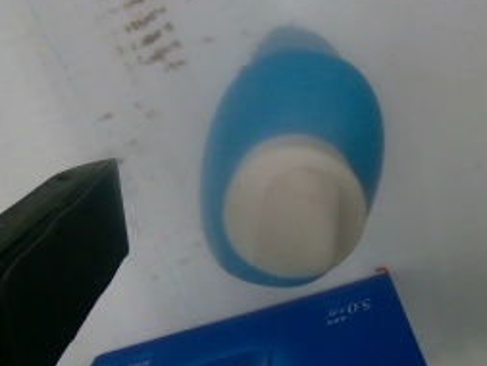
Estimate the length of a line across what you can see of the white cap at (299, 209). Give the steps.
Physical size: about 3.1 cm
Edges: (236, 177), (356, 238)
Apparent size = sqrt((356 - 236)^2 + (238 - 177)^2) = 135 px
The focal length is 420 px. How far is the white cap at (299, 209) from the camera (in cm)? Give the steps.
Depth = focal length * physical size / apparent size = 420 * 3.1 / 135 = 9.6 cm
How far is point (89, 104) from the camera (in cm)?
27.7
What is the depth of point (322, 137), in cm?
10.5
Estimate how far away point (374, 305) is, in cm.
28.7
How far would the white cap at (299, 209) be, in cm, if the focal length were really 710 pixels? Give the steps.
Depth = focal length * physical size / apparent size = 710 * 3.1 / 135 = 16.3 cm
